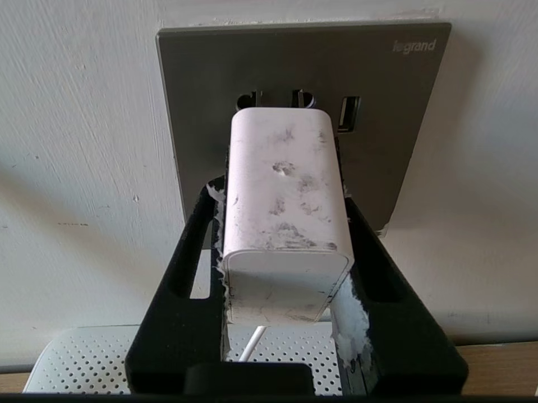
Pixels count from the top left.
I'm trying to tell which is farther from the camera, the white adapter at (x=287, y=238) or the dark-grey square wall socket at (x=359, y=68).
dark-grey square wall socket

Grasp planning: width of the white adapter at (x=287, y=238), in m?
0.029

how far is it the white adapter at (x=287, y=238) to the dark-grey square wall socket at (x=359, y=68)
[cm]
6.2

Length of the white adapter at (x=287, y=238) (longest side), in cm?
6.3

